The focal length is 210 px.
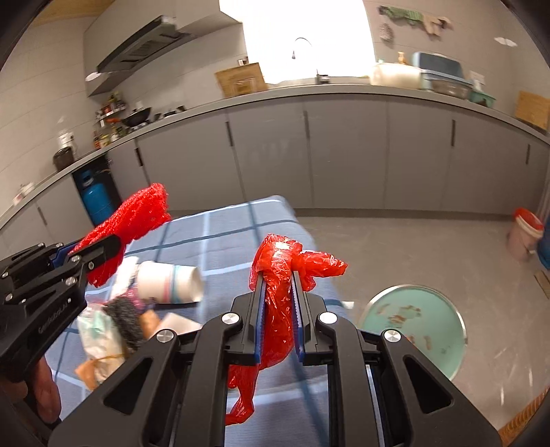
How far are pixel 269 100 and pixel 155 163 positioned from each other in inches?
36.83

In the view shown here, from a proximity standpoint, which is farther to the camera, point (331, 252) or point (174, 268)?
point (331, 252)

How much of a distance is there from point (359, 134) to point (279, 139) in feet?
1.367

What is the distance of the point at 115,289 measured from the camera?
282mm

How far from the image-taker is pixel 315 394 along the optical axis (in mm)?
156

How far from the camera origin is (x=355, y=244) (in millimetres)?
1058

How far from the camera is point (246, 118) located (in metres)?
1.029

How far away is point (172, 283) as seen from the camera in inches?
10.03

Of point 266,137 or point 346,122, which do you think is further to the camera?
point 266,137

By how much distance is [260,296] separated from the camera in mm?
95

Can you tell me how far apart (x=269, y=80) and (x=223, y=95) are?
1.337ft

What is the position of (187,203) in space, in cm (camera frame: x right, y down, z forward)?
(-64.9, -16.8, 146.8)

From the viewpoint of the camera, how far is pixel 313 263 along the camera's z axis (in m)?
0.132

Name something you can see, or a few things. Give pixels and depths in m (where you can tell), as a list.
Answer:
- dark scrubber (124, 320): 0.187 m
- tipped paper cup (172, 282): 0.255 m
- red foam net (138, 217)
- red liner (530, 219)
- crumpled red plastic bag (296, 261): 0.125 m

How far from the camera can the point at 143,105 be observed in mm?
1616

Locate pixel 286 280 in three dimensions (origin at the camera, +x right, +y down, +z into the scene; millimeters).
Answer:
(5, 28, 108)

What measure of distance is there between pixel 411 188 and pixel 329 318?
1.235 m

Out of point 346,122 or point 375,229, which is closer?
point 346,122
